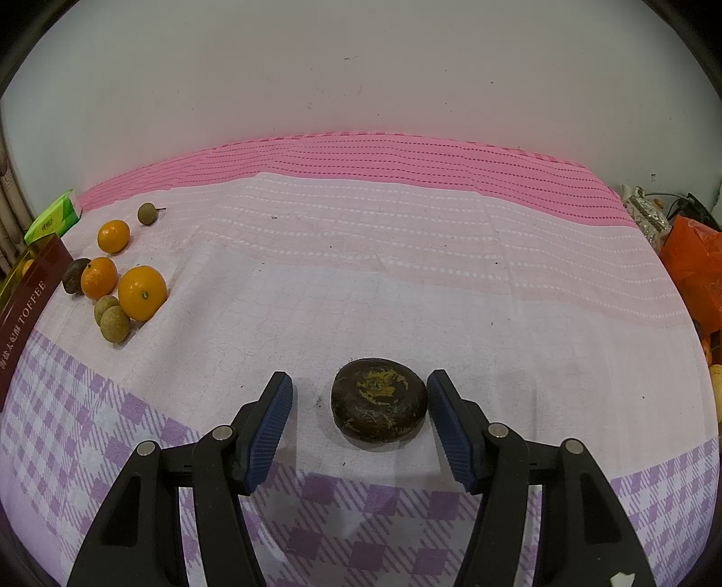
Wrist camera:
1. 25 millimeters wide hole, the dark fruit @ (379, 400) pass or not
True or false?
false
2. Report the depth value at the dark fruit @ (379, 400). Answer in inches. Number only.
3.7
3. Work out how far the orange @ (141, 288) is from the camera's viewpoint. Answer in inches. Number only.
5.1
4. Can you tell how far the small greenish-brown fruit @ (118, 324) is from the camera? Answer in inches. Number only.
5.1
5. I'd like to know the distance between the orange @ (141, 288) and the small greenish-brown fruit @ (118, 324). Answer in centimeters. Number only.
3.4
